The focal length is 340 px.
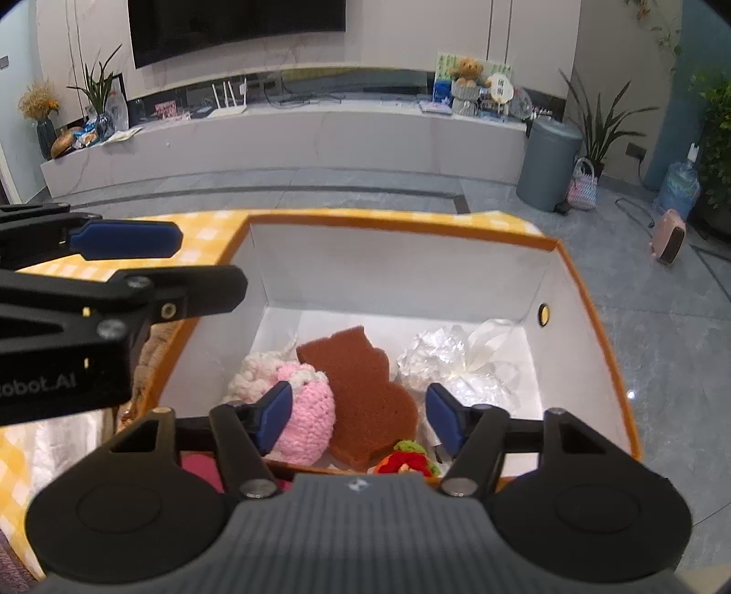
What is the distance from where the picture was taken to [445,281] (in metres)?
0.307

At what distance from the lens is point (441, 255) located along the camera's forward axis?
0.945 ft

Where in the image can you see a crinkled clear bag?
(452, 361)

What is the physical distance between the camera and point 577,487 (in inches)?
1.95

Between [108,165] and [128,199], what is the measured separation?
37.6cm

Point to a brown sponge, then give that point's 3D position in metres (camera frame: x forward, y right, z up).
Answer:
[366, 393], at (0.247, 0.003, -0.064)

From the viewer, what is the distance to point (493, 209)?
1311 mm

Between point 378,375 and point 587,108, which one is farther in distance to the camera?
point 587,108

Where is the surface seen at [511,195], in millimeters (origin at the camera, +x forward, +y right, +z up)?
(1414, 683, 515)

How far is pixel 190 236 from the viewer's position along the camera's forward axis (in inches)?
17.87

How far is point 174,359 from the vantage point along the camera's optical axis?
191 millimetres

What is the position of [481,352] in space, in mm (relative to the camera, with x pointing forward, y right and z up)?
(271, 99, -38)

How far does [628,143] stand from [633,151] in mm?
71

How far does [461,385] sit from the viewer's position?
203 millimetres

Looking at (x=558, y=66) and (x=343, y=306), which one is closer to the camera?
(x=343, y=306)

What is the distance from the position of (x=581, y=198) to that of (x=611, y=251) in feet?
1.082

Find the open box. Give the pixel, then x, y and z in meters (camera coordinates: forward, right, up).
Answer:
(402,270), at (0.304, 0.036, 0.033)

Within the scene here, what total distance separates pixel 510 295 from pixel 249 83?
1.742 meters

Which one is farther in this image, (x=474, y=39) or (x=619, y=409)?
(x=474, y=39)

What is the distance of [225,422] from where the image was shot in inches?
3.25
